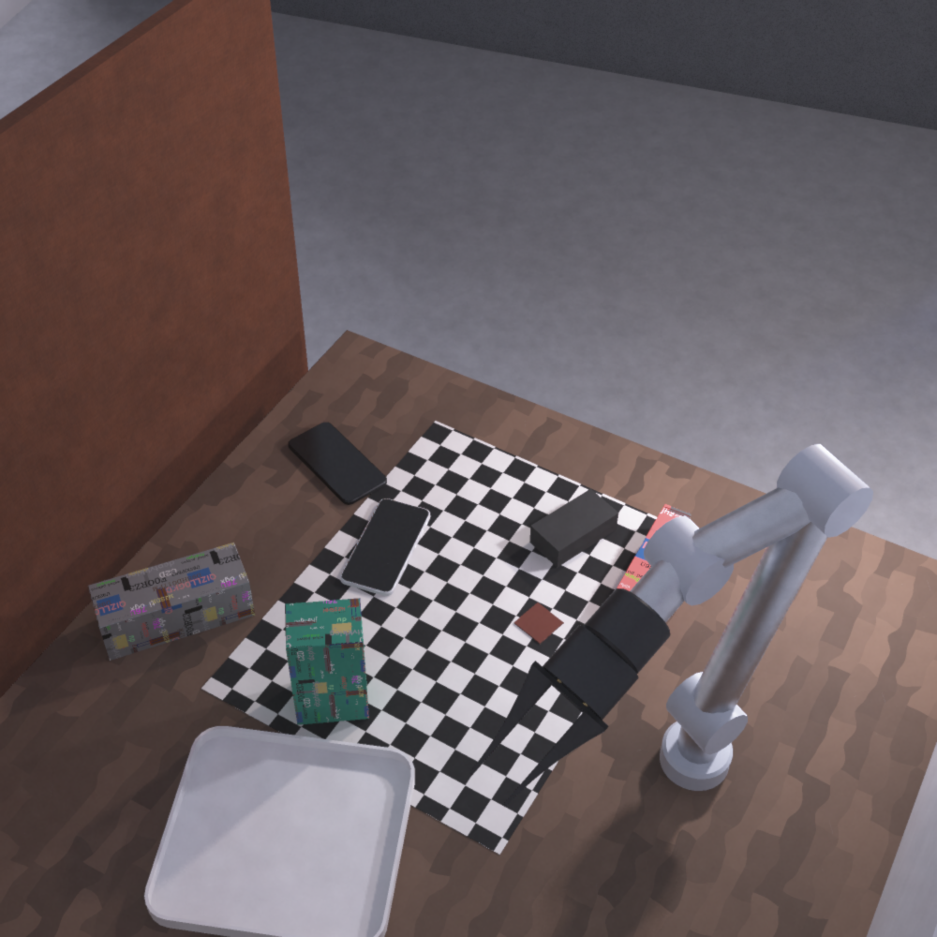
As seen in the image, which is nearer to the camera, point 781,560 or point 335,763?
point 781,560

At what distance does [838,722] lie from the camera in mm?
1627

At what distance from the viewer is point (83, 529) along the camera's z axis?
6.013 ft

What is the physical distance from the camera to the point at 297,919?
1.445 m

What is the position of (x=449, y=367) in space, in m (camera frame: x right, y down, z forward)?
(-0.048, -0.250, 3.298)

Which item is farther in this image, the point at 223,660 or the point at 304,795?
the point at 223,660

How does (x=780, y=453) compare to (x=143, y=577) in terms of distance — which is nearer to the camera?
(x=143, y=577)

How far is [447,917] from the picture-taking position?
57.18 inches

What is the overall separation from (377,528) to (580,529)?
0.278m

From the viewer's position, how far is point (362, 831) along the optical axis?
59.70 inches

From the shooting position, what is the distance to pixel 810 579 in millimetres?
1779

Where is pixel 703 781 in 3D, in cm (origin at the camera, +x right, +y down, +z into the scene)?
(27.3, 36.4, 154.2)

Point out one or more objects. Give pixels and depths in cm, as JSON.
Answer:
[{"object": "tile", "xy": [539, 622], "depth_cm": 172.1}, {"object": "phone", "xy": [337, 463], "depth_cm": 190.0}]

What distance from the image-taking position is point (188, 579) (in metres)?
1.677

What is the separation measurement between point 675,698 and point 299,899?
0.473 m

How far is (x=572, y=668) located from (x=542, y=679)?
3.3 cm

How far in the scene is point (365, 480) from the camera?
1879 mm

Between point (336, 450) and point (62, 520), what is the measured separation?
392 millimetres
